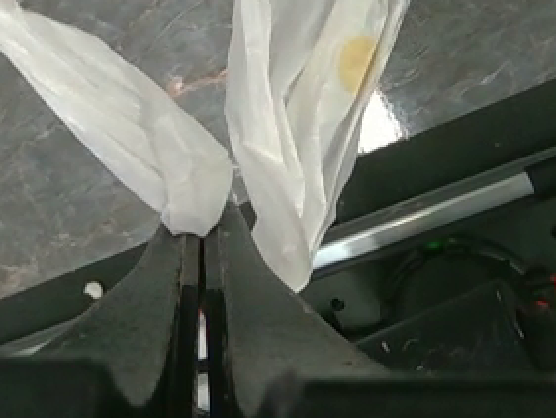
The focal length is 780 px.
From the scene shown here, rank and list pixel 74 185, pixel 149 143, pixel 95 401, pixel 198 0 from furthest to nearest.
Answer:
pixel 74 185 > pixel 198 0 > pixel 149 143 > pixel 95 401

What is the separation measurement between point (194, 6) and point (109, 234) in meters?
0.122

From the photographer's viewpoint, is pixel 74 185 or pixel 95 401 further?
pixel 74 185

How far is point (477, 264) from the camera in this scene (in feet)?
1.054

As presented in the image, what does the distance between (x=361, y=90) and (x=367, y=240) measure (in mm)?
190

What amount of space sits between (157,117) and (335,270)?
0.244m

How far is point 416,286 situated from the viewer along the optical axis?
1.064 ft

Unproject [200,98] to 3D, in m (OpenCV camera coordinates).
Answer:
(-0.035, -0.051, 0.350)

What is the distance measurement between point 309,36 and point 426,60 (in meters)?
0.168

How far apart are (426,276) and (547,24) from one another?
0.113 meters

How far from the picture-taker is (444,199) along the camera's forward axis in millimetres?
354

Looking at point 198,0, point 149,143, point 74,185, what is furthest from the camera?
point 74,185

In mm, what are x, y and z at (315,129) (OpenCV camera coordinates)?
(8, -18, 172)

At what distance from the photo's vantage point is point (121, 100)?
125 mm

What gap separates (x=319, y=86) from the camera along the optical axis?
17.3 centimetres

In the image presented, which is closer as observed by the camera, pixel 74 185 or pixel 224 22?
pixel 224 22

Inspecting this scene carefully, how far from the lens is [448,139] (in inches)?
13.77

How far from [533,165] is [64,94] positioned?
0.257m

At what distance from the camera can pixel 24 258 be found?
396mm

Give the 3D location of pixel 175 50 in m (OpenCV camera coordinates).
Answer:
(-0.047, -0.072, 0.344)

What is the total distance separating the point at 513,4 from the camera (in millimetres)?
316

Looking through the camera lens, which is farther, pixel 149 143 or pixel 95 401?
pixel 149 143

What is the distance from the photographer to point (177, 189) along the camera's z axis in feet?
0.420
